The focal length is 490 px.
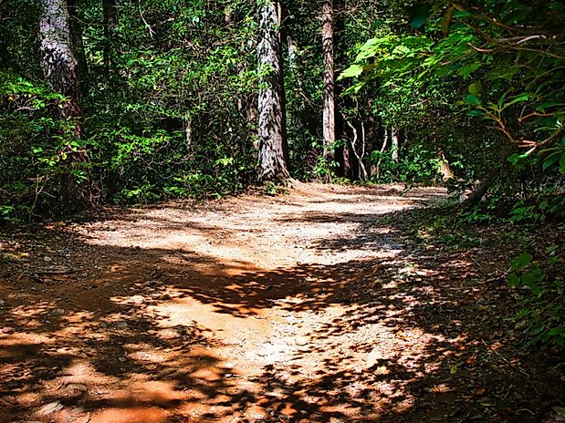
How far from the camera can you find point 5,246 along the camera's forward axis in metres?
6.11

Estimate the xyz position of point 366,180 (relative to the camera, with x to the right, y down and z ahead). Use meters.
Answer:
(3.60, -1.36, 21.36)

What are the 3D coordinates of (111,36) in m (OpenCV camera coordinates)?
(-4.67, -4.78, 13.28)

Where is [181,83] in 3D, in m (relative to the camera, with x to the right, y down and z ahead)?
(-2.53, -3.20, 12.17)

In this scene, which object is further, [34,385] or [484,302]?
[484,302]

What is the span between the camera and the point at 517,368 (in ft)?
11.3

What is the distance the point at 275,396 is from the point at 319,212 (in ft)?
25.3

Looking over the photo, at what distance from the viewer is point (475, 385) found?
3.41 meters

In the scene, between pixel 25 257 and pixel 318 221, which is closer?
pixel 25 257

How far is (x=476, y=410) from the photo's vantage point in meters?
3.13

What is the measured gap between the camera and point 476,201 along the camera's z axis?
8.00 meters

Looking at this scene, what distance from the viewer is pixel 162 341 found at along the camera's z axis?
14.1 ft

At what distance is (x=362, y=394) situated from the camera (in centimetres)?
360

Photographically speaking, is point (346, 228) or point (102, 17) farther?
point (102, 17)

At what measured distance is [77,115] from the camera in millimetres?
8968

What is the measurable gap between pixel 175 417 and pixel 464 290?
10.3ft

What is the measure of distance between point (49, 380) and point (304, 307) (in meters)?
2.75

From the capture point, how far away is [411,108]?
9.36m

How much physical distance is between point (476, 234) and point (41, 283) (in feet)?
18.1

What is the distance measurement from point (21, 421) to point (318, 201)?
425 inches

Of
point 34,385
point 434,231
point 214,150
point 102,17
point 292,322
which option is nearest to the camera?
point 34,385

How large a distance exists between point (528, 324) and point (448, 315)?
0.80m

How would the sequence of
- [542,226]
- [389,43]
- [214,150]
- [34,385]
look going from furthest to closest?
[214,150], [542,226], [389,43], [34,385]
